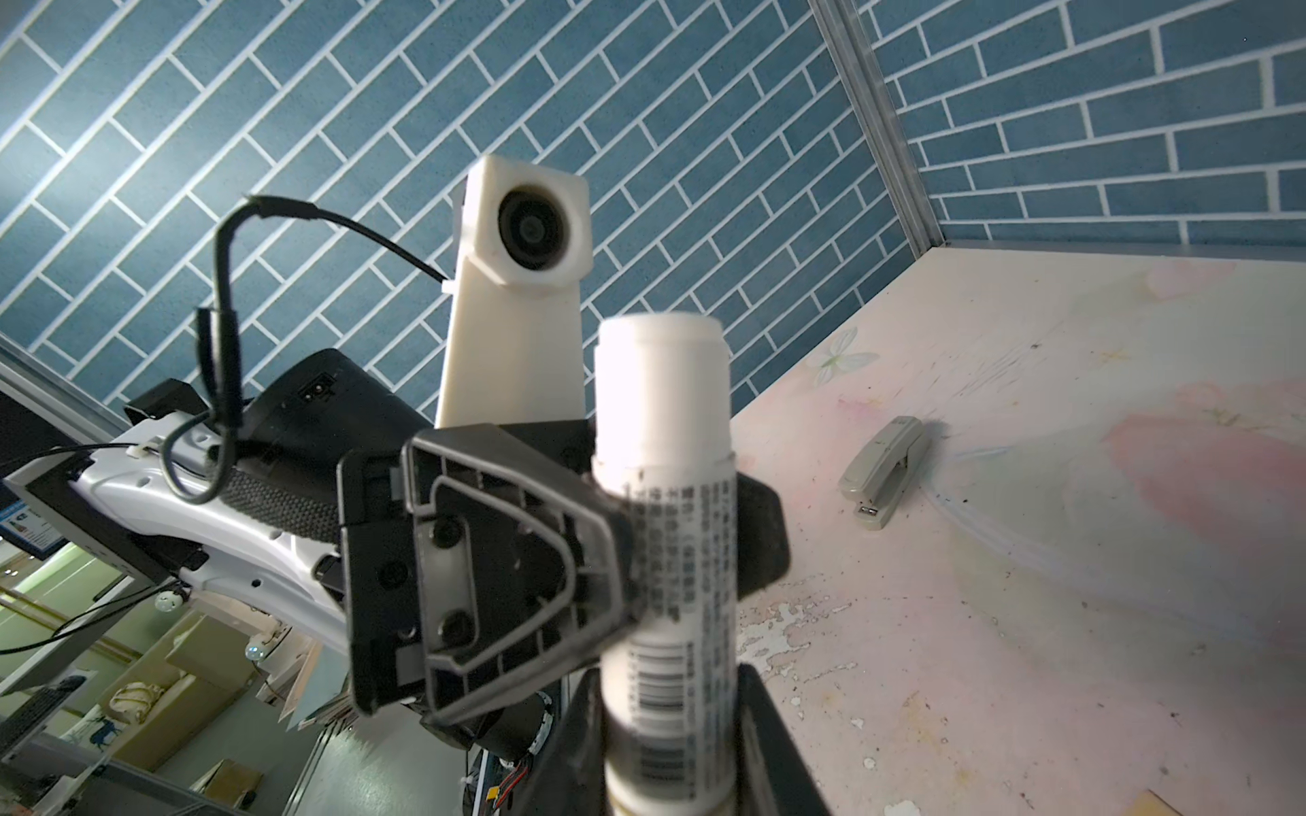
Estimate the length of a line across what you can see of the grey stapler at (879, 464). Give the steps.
Actual span ≈ 5.4 cm
Endpoints: (859, 452), (909, 483)
Span in the image = √((909 - 859)² + (483 - 452)²) = 59 px
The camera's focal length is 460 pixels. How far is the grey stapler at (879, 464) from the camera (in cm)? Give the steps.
Distance = focal length · actual span / span in the image = 460 · 5.4 / 59 = 42.1 cm
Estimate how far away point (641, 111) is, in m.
0.594
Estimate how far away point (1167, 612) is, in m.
0.257
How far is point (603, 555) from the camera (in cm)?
6.9
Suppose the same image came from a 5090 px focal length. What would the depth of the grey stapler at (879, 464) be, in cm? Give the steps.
Distance = focal length · actual span / span in the image = 5090 · 5.4 / 59 = 465.9 cm
